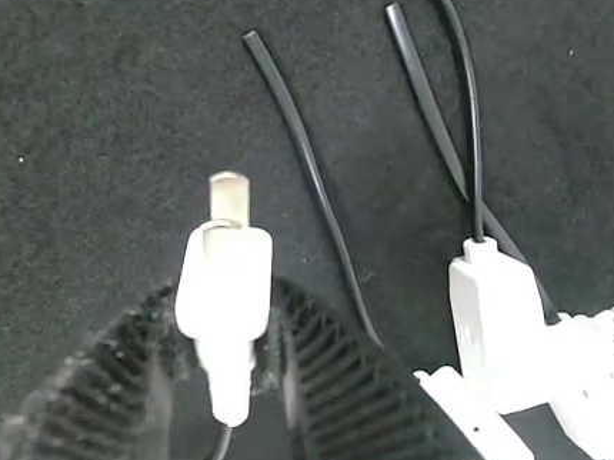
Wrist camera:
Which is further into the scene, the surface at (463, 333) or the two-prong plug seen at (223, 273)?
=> The surface at (463, 333).
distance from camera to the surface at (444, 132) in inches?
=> Approximately 8.3 inches.
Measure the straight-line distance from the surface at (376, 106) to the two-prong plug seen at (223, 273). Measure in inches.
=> Approximately 4.0 inches.
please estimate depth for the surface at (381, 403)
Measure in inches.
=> Approximately 3.9 inches.
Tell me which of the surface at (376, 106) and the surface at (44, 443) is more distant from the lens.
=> The surface at (376, 106).
